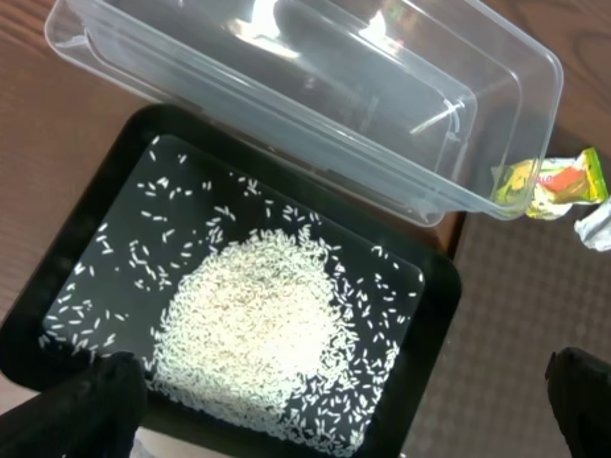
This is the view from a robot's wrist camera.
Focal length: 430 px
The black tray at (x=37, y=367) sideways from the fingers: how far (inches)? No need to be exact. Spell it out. Left eight inches.
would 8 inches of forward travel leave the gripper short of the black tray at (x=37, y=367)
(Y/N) N.
